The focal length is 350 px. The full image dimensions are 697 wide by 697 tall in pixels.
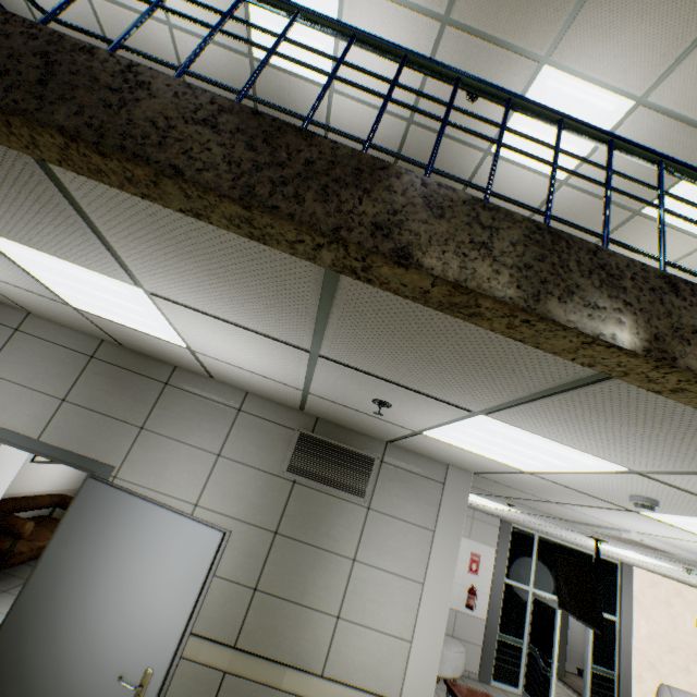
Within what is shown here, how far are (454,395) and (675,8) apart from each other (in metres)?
3.65

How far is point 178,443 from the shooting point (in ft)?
11.5

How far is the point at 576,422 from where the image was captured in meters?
1.64

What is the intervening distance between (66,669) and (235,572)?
1278mm

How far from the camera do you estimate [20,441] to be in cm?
328

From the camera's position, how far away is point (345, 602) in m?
3.30

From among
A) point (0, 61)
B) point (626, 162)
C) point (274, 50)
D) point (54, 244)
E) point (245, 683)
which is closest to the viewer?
point (0, 61)

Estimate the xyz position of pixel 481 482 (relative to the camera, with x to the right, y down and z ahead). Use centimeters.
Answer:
(165, 167, 432)

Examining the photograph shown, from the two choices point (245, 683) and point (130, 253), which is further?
point (245, 683)

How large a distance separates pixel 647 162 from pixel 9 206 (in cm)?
285

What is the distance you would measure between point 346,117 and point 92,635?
5.73 m

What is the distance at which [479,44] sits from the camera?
3.31 meters

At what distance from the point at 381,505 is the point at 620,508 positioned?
213 cm

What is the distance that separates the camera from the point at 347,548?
3455 millimetres

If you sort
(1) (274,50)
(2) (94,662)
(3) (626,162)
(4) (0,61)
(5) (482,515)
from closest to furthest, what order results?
1. (4) (0,61)
2. (1) (274,50)
3. (2) (94,662)
4. (3) (626,162)
5. (5) (482,515)

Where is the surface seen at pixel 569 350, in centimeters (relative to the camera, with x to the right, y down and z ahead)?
(62, 0, 98)

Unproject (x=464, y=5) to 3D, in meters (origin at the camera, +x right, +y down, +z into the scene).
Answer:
(1.03, -3.05, 3.11)

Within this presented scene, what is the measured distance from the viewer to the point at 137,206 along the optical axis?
1.18 meters

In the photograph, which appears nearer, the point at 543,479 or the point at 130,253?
the point at 130,253

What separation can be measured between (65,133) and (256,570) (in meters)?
3.56

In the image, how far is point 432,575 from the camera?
3.47 metres

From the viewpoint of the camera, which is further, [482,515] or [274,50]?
[482,515]

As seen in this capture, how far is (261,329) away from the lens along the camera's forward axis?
1877 mm
